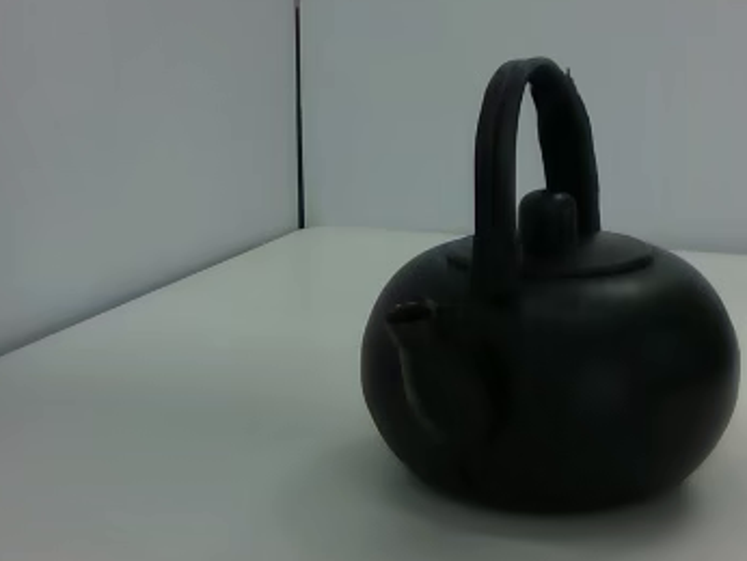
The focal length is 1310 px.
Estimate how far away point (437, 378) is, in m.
0.436
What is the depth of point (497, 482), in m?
0.457
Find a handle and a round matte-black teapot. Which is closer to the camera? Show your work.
Handle: at (564, 124), depth ≈ 49.6 cm
Round matte-black teapot: at (549, 361), depth ≈ 43.7 cm
Compare the depths: 43.7 < 49.6
Closer to the camera: round matte-black teapot
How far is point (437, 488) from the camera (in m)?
0.493
